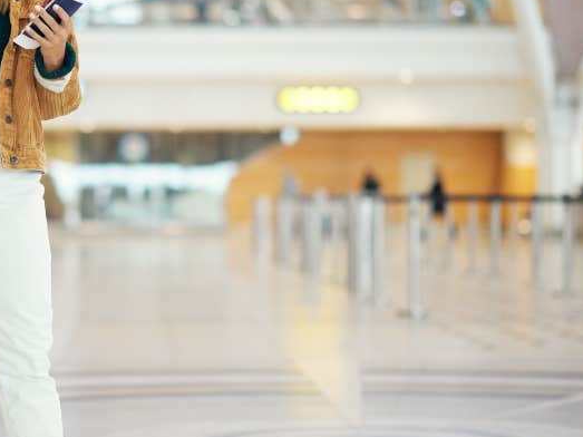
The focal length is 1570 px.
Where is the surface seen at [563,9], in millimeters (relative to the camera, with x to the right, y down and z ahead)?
(4889, -3786, 28869)

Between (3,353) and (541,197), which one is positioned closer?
(3,353)

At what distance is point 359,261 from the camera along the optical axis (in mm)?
13516

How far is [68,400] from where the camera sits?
6825 mm

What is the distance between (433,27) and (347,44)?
1.89 meters

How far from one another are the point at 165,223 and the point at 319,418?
116 ft

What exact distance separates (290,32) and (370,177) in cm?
414

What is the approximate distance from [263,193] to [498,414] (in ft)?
116

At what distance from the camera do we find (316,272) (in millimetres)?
15947

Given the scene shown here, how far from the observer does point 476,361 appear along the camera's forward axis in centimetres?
872

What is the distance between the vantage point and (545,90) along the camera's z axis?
3187 cm

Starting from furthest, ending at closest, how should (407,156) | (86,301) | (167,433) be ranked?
(407,156) > (86,301) > (167,433)

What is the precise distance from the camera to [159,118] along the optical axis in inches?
1409

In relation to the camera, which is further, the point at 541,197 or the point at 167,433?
the point at 541,197

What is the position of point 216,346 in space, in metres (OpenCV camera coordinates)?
(-0.45, 0.77, 9.44)

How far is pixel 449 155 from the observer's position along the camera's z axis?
142ft

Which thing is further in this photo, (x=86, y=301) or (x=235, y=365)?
(x=86, y=301)

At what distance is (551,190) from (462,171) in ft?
33.8

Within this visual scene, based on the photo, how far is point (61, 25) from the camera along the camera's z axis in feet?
11.0

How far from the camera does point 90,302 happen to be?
511 inches

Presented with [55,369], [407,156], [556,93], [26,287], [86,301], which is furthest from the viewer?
[407,156]

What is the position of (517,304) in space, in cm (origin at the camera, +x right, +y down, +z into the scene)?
(190, 73, 1359)

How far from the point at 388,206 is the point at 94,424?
3585 cm
